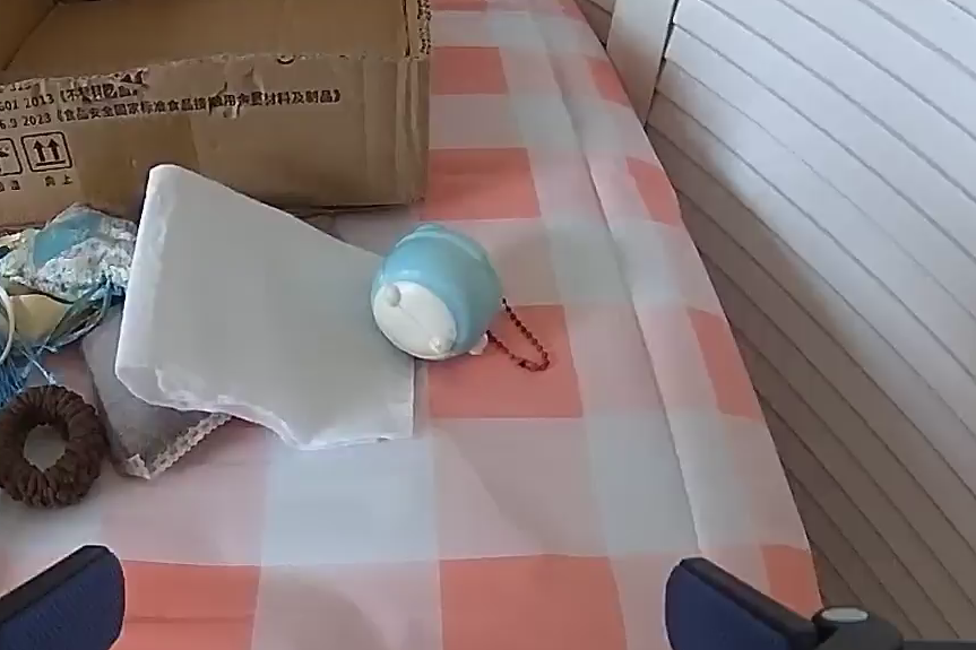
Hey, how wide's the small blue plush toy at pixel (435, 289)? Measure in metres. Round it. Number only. 0.04
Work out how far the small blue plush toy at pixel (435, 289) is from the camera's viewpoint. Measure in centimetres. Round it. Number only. 29
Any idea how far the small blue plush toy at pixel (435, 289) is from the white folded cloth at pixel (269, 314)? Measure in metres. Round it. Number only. 0.06
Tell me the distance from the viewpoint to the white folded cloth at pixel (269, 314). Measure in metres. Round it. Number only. 0.29
